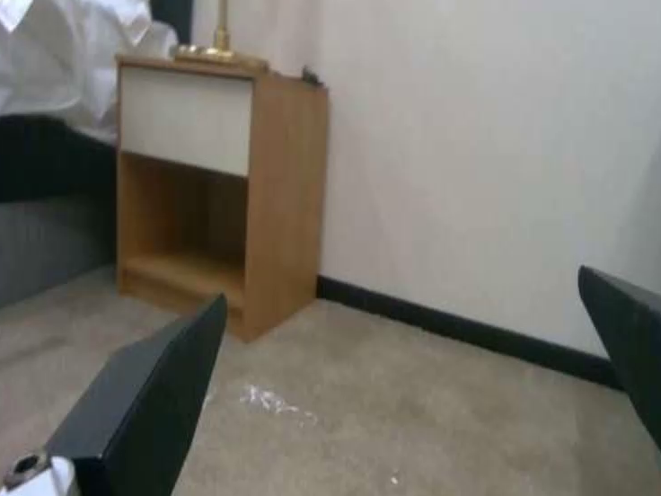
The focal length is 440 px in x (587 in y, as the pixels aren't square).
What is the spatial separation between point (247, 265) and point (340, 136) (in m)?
0.397

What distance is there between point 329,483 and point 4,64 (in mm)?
816

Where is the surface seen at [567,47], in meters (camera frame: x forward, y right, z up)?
(0.914, 0.516, 0.329)

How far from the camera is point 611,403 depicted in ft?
2.939

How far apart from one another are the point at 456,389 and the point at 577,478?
0.862ft

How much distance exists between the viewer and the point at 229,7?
4.277 ft

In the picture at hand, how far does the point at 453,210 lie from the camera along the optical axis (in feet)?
3.515

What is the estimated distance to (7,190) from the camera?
0.985m

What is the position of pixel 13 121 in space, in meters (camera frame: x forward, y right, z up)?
(0.961, -0.647, 0.195)

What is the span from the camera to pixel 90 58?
1.056m

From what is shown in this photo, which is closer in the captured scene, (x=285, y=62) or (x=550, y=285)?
(x=550, y=285)

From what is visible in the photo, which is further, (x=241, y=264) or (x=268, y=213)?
(x=241, y=264)

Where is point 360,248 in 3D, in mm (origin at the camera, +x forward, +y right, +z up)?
(1199, 85, -1)

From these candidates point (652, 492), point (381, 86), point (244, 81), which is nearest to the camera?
point (652, 492)

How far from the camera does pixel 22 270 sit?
1053 mm

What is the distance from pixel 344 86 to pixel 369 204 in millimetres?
243

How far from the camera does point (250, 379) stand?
2.853ft

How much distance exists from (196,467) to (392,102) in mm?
774

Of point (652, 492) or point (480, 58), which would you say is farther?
point (480, 58)

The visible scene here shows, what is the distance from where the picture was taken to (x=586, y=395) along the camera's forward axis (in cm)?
91.0

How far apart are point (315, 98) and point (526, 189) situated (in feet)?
1.754

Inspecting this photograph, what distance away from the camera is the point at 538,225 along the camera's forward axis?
0.983 m

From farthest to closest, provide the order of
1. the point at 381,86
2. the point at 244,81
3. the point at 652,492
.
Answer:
the point at 381,86, the point at 244,81, the point at 652,492
